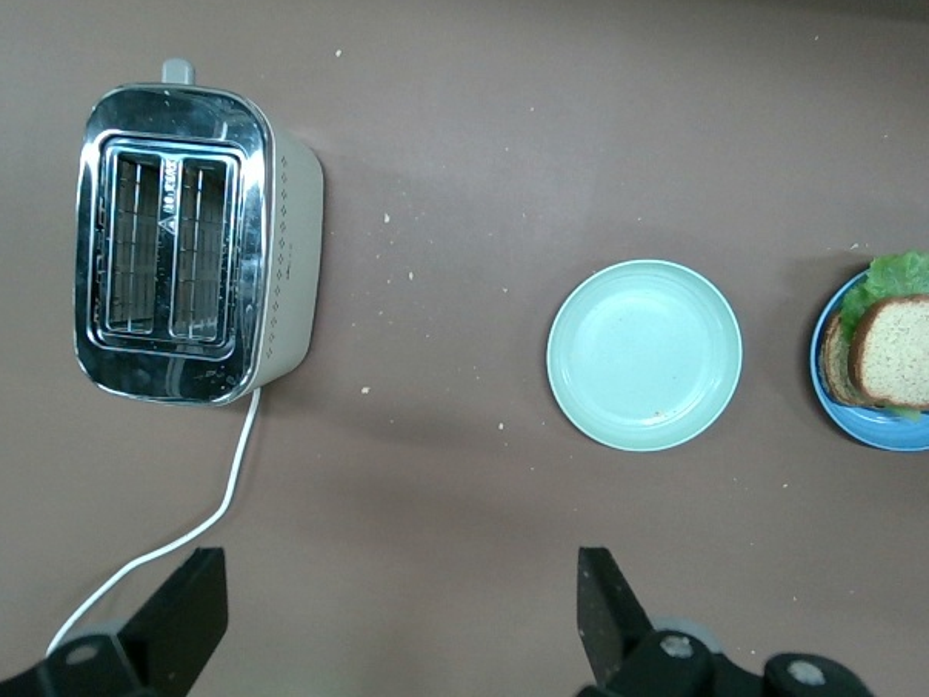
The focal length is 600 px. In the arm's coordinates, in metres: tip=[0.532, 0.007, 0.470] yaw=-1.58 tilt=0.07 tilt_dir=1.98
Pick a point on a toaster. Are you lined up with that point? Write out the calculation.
Toaster: at (202, 197)
Going straight down, the gripper lands at: (459, 341)
Gap right in the image ≈ -0.199 m
Gap up in the image ≈ 0.140 m
Image right, in the arm's axes = (cos(yaw), sin(yaw)) = (cos(-1.58), sin(-1.58)) = (-0.009, -1.000)
Image up, in the arm's axes = (-sin(yaw), cos(yaw)) = (1.000, -0.009)
Move = gap right · image right + gap up · image up = -0.199 · (-0.009, -1.000) + 0.140 · (1.000, -0.009) = (0.142, 0.198) m
New position = tip + move = (0.532, 0.007) + (0.142, 0.198) = (0.674, 0.205) m
Distance to move = √(0.142² + 0.198²) = 0.244 m
Lined up (within 0.02 m)? 0.244 ≥ 0.02, so no
